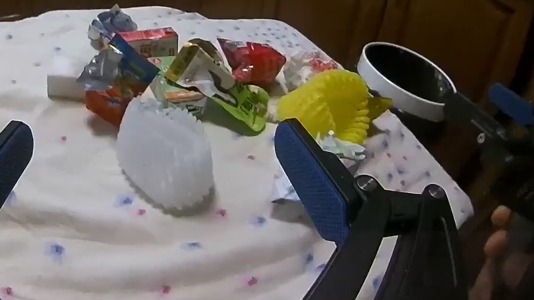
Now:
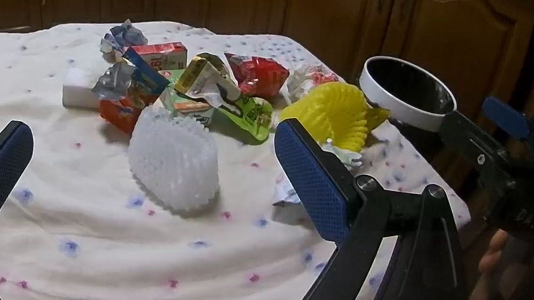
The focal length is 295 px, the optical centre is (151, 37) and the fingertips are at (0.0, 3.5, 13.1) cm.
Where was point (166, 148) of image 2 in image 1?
[155, 143]
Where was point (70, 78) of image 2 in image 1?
[55, 67]
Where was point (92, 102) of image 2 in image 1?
[77, 93]
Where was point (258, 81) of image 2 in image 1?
[254, 67]
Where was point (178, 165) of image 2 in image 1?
[168, 162]
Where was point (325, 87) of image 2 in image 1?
[325, 75]
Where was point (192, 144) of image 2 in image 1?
[184, 139]
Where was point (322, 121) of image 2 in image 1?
[322, 111]
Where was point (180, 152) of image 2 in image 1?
[170, 148]
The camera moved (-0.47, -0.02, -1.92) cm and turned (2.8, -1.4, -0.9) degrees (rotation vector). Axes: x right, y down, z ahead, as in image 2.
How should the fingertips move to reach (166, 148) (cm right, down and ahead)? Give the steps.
Same point in image 1: (155, 143)
Lens distortion: too large to triangulate
Depth by eye ≈ 21.8 cm
Right of the camera ≈ 1.1 cm
Down from the camera ≈ 8.6 cm
From the fingertips = (right, down, depth) - fingertips = (1.1, 8.6, 21.8) - (0.0, 3.5, 13.1) = (1.1, 5.1, 8.7) cm
Is that point where the fingertips would close? no
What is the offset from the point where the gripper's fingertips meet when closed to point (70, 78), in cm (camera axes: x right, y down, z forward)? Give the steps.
Same point in image 1: (55, 67)
Lens distortion: small
Corrected for the turn = (55, 67) rotated by (-2.8, 1.4, 0.9) degrees = (62, 80)
Shift in x = 62 - 70 = -8 px, too small to triangulate
Depth by eye ≈ 33.6 cm
Right of the camera ≈ -9.6 cm
Down from the camera ≈ 4.8 cm
From the fingertips = (right, down, depth) - fingertips = (-9.6, 4.8, 33.6) - (0.0, 3.5, 13.1) = (-9.6, 1.3, 20.5) cm
Is that point where the fingertips would close? no
